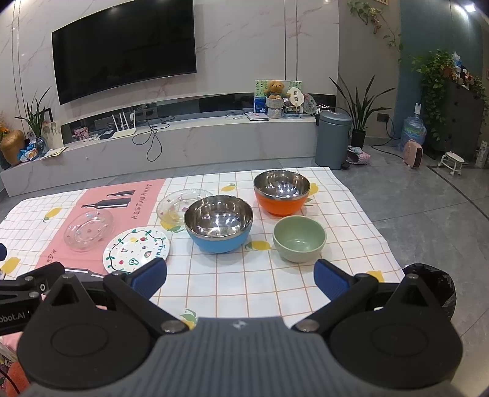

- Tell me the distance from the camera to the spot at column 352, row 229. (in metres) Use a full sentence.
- From the lens, the spot at column 352, row 229 is about 0.48 metres away.
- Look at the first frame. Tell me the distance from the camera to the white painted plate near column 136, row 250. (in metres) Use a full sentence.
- Measured from the camera, the white painted plate near column 136, row 250 is 0.44 metres away.
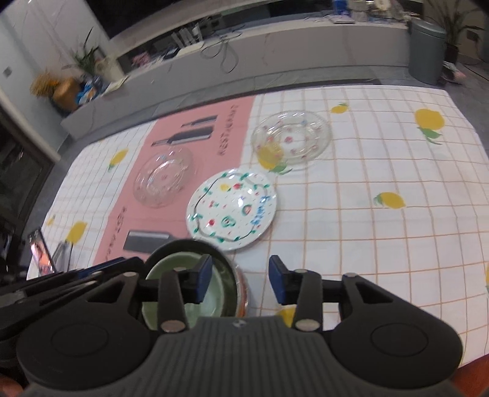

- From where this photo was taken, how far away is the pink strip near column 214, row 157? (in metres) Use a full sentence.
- The pink strip near column 214, row 157 appears at a camera distance of 0.45 metres.
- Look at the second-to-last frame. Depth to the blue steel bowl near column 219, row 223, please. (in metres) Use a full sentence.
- The z-distance from the camera to the blue steel bowl near column 219, row 223 is 0.45 metres.
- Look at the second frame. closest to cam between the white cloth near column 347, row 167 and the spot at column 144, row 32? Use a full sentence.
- Checking the white cloth near column 347, row 167 against the spot at column 144, row 32, the one with less depth is the white cloth near column 347, row 167.
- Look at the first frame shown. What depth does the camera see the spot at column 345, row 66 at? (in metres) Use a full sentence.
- The z-distance from the camera to the spot at column 345, row 66 is 1.60 metres.
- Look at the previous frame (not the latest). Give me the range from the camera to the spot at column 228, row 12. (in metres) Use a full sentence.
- In camera coordinates, the spot at column 228, row 12 has a depth of 1.29 metres.
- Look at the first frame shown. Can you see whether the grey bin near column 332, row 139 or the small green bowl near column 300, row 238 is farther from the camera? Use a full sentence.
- Seen from the camera, of the grey bin near column 332, row 139 and the small green bowl near column 300, row 238 the further one is the grey bin.
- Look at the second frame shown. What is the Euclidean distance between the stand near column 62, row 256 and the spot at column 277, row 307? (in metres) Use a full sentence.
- Between the stand near column 62, row 256 and the spot at column 277, row 307, the distance is 0.53 metres.
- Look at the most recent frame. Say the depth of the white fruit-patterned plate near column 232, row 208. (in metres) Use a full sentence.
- The camera is separated from the white fruit-patterned plate near column 232, row 208 by 0.37 metres.
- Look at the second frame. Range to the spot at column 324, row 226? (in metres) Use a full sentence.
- Along the camera's viewing axis, the spot at column 324, row 226 is 0.31 metres out.
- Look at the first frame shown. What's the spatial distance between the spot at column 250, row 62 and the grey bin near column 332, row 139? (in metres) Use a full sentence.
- The direct distance between the spot at column 250, row 62 and the grey bin near column 332, row 139 works out to 0.87 metres.
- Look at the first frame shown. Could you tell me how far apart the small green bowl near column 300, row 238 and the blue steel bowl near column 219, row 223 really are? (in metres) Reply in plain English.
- Straight-line distance, the small green bowl near column 300, row 238 to the blue steel bowl near column 219, row 223: 0.16 metres.
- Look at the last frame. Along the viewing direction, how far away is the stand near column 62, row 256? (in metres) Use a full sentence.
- Looking through the camera, the stand near column 62, row 256 is about 0.44 metres away.
